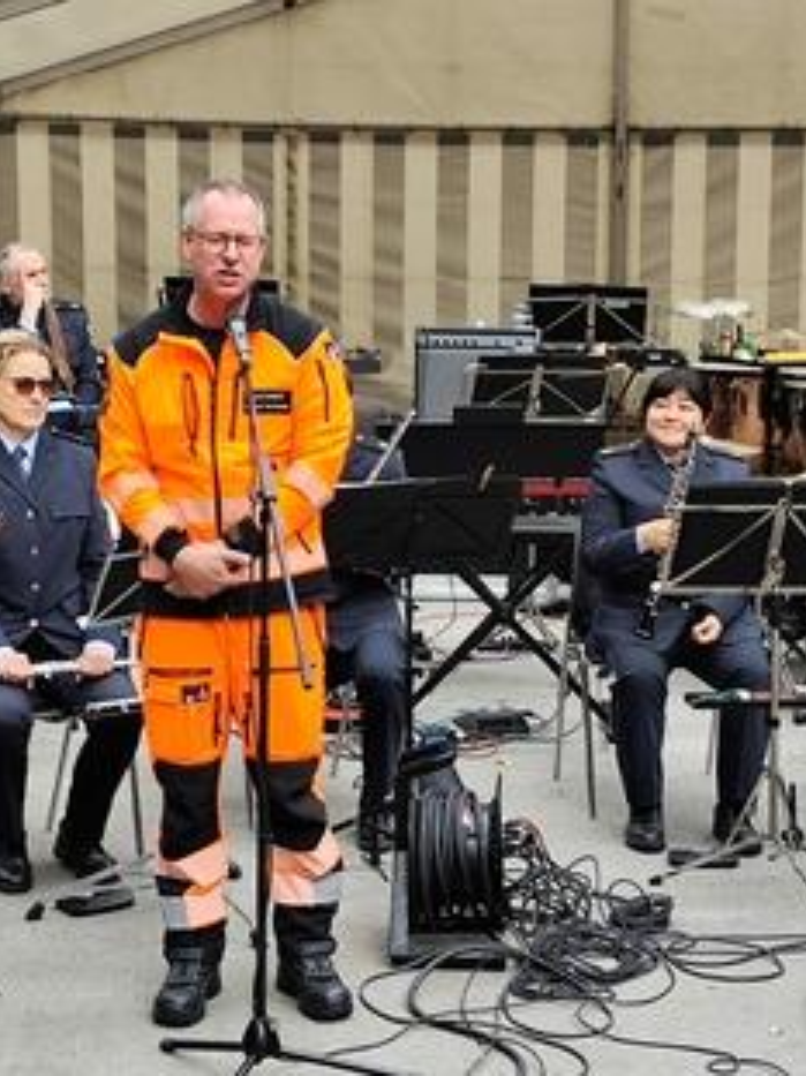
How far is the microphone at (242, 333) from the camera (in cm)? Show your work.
Opposite edges: (241, 302), (247, 374)
Actual size parallel to the image plane ≈ 13.6 cm
Size in the image = √((247 − 241)² + (374 − 302)²) = 72 px
Focal length ≈ 2120 px
Distance from the camera = focal length × actual size ÷ size in the image = 2120 × 13.6 ÷ 72 = 400.4 cm
